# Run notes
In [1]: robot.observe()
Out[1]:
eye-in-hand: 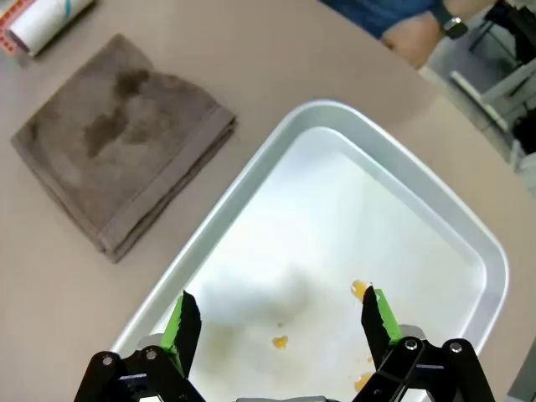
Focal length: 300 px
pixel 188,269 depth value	224 millimeters
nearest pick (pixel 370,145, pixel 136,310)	pixel 136,310
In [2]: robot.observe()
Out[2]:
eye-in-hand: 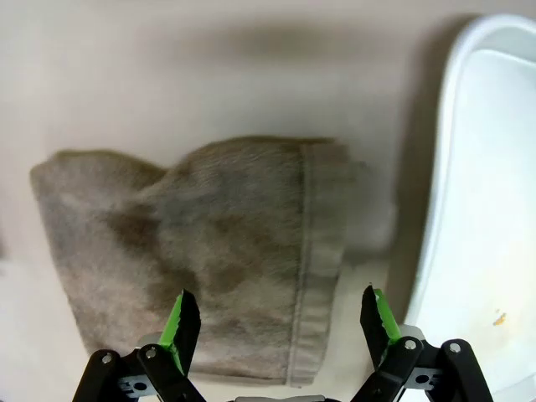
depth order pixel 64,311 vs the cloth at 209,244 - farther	pixel 64,311
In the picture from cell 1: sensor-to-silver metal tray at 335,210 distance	263 millimeters
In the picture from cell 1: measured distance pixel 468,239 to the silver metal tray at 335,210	155 millimeters
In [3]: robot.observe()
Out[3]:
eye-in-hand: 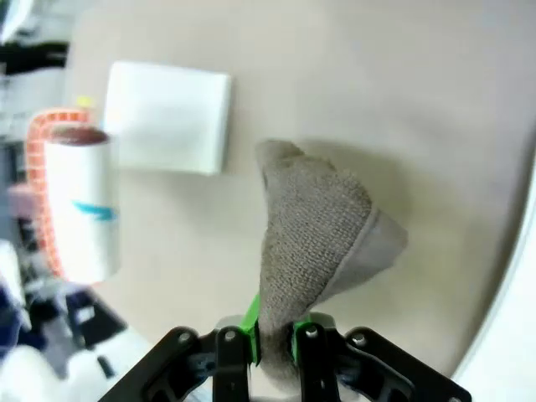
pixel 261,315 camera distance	113 millimeters
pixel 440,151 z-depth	214 millimeters
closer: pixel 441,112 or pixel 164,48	pixel 441,112
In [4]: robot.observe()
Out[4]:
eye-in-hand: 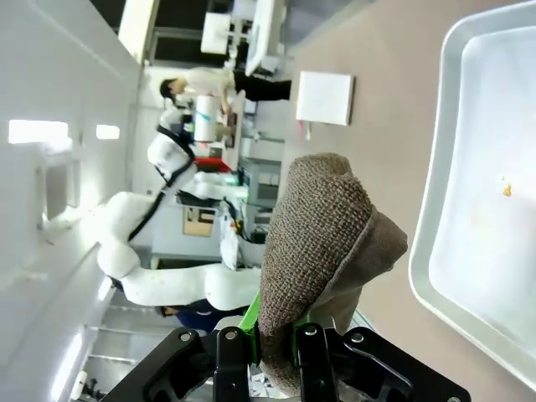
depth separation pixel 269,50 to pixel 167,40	3588 millimeters
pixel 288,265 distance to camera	106 millimeters
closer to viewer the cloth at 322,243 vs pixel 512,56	the cloth at 322,243
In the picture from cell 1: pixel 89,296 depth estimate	223 millimeters
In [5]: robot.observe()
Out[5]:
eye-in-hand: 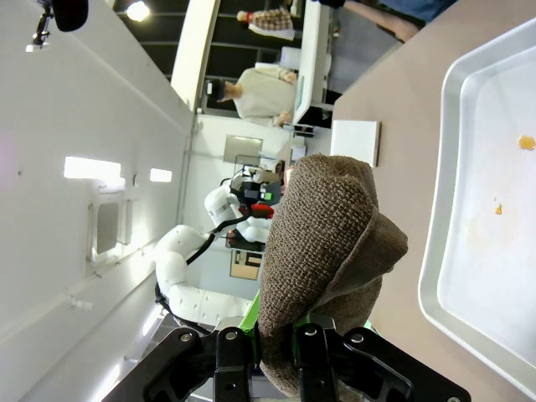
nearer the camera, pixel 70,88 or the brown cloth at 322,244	the brown cloth at 322,244
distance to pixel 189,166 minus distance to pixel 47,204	4134 millimeters
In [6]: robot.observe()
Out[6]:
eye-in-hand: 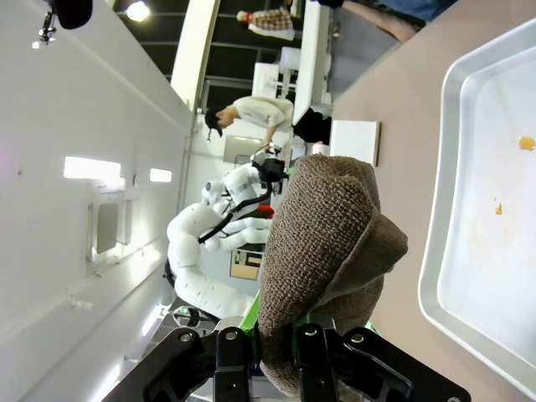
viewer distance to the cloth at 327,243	106 millimeters
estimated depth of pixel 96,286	2685 millimeters
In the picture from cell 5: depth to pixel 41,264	1791 millimeters
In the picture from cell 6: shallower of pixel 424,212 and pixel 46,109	pixel 424,212
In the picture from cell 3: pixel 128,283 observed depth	476 millimeters
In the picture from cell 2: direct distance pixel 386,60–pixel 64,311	262 millimeters
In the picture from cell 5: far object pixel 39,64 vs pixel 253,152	pixel 253,152
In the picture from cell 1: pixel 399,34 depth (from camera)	364 millimeters
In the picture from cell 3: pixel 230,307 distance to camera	355 millimeters
